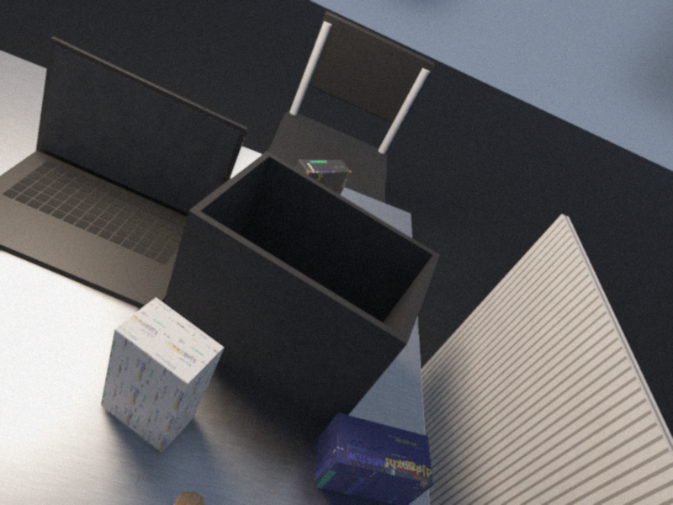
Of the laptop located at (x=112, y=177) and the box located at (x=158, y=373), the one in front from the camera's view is the box.
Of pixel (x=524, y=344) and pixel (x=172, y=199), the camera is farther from pixel (x=524, y=344).
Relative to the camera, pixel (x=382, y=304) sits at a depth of 80.9 centimeters.
